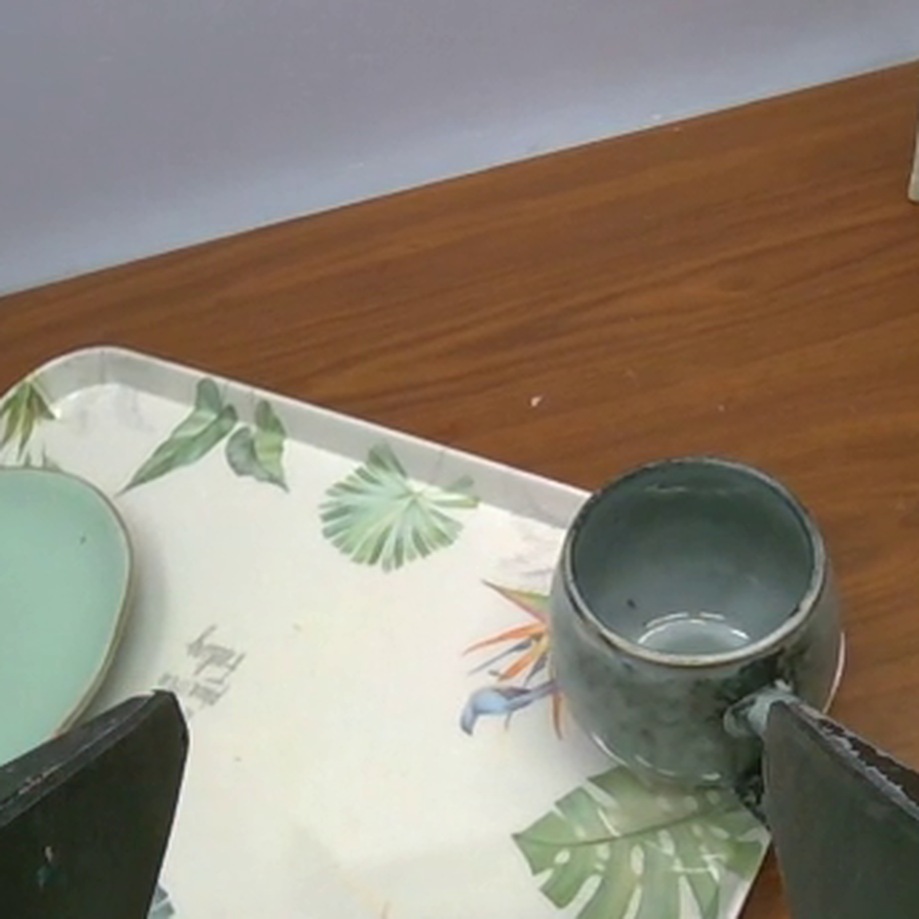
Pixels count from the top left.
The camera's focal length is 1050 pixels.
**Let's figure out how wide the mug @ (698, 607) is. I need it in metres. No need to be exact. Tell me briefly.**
It measures about 0.09 metres.

